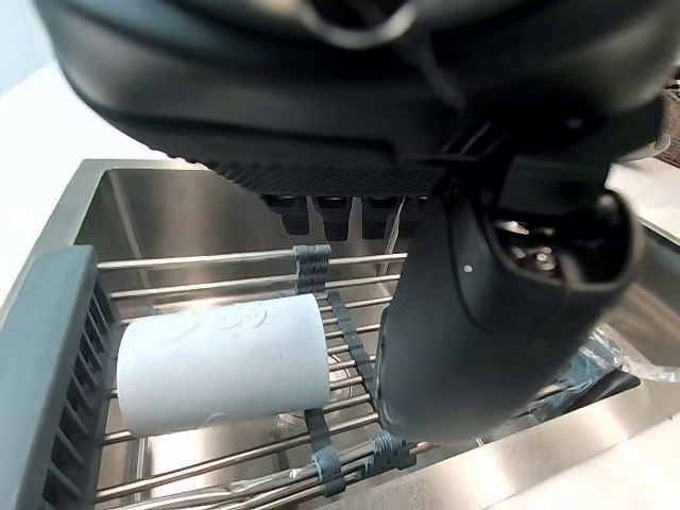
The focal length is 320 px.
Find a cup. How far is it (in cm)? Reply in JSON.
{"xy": [218, 366], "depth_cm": 18.6}
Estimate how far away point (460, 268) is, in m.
0.053
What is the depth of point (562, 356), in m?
0.054
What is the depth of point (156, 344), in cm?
18.5
